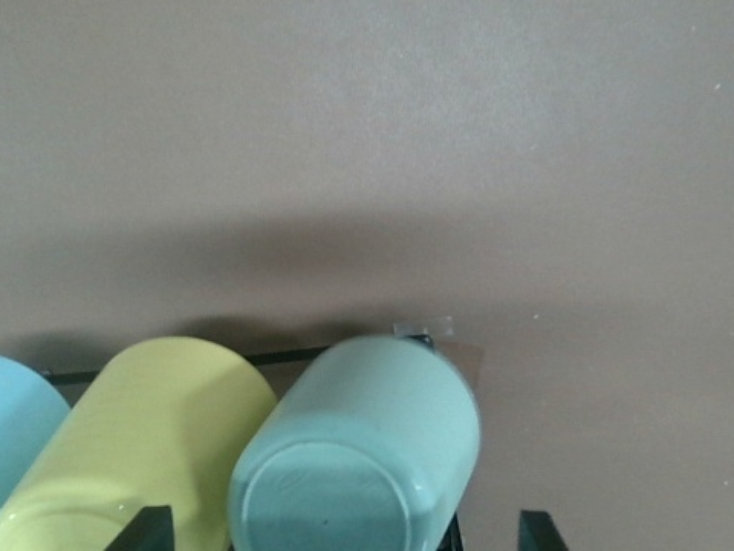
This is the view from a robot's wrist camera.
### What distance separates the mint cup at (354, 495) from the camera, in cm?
16.0 centimeters

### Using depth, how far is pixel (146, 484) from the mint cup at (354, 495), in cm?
5.7 centimeters

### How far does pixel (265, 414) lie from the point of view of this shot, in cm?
22.1 centimeters

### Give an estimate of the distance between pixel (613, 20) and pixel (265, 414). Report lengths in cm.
23.5 centimeters

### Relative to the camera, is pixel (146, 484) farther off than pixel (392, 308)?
No

